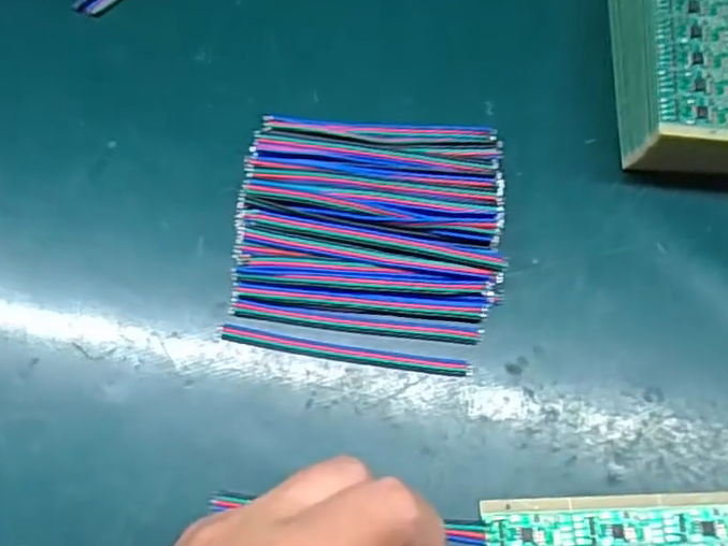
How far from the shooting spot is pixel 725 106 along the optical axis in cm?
26.3

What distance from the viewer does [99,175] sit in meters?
0.293

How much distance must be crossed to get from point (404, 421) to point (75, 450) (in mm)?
121

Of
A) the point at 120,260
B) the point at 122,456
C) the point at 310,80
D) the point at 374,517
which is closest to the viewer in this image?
the point at 374,517

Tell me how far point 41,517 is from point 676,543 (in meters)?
0.227

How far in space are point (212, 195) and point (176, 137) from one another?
1.33 inches

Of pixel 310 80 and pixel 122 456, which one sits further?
pixel 310 80

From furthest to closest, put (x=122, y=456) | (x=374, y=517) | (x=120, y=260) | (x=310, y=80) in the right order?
(x=310, y=80)
(x=120, y=260)
(x=122, y=456)
(x=374, y=517)

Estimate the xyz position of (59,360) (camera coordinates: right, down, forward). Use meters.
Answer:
(-0.116, 0.033, 0.264)

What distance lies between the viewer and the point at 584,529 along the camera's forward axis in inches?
9.65

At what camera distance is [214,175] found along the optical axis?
0.292 meters

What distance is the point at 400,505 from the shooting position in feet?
0.655

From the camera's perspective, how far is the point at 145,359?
263 mm

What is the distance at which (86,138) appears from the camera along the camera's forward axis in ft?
0.982

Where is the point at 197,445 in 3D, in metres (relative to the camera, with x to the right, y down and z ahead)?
(-0.061, 0.063, 0.254)

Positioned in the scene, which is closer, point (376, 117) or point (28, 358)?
point (28, 358)

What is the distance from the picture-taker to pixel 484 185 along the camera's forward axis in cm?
27.3

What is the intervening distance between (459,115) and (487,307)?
0.292 feet

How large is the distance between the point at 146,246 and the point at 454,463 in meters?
0.149

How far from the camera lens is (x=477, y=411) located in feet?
0.854

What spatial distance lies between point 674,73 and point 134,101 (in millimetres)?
226

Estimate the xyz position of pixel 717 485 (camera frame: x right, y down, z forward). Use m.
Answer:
(0.129, 0.078, 0.253)

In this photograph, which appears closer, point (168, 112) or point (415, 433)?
point (415, 433)
